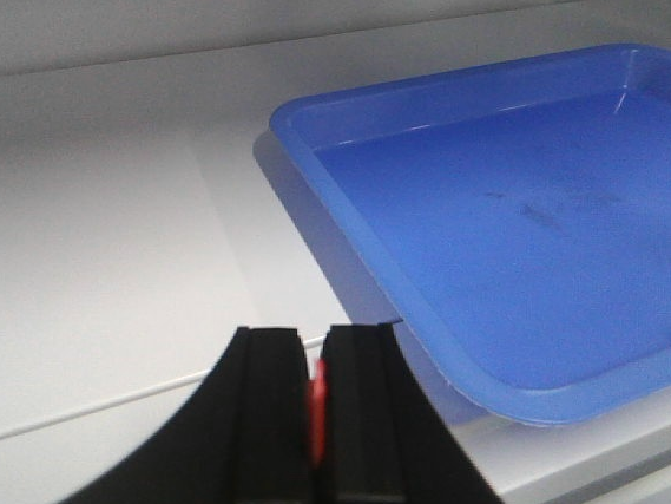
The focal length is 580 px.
<question>What's farther from the viewpoint: the surface at <574, 444> or the surface at <398, 408>? Reply in plain English.</question>
<answer>Between the surface at <398, 408> and the surface at <574, 444>, the one that lies farther from the camera is the surface at <574, 444>.</answer>
<question>Figure out the depth difference between the surface at <133, 119> and the closer surface at <670, 408>
Reply in plain English.</question>
<answer>Relative to the camera, the surface at <133, 119> is deeper than the surface at <670, 408> by 16.9 centimeters.</answer>
<question>What's the camera's distance to the surface at <656, 465>? Reply in plain English.</question>
<answer>Measured from the camera, the surface at <656, 465> is 25.5 centimeters away.</answer>
<question>How far from the camera would you say the surface at <10, 364> is? Reply in plain English.</question>
<answer>The surface at <10, 364> lies at roughly 25.1 centimeters from the camera.</answer>
<question>What's the range from the camera to the surface at <485, 274>? Reply in plain English.</question>
<answer>Along the camera's viewing axis, the surface at <485, 274> is 29.6 centimeters out.</answer>
